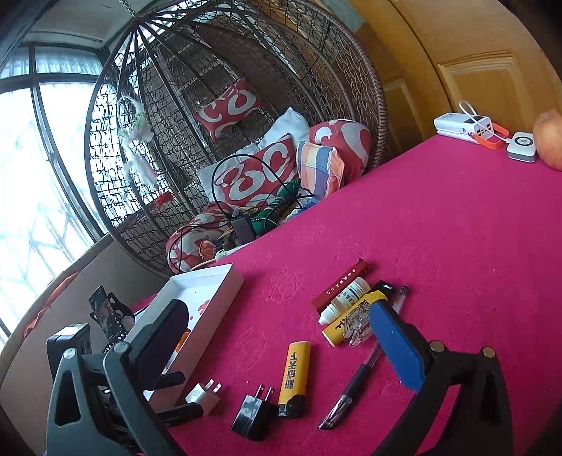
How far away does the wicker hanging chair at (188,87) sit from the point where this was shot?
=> Approximately 795 millimeters.
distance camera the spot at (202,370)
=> Roughly 243 millimeters from the viewpoint.
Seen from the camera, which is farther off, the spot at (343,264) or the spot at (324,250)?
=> Looks like the spot at (324,250).
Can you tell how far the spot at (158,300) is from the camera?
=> Approximately 454 millimeters.
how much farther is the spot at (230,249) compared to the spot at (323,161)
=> Something like 81 millimeters.
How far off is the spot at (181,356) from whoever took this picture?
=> The spot at (181,356) sits about 236 millimeters away.
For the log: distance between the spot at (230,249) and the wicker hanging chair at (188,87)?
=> My estimate is 853 millimeters.
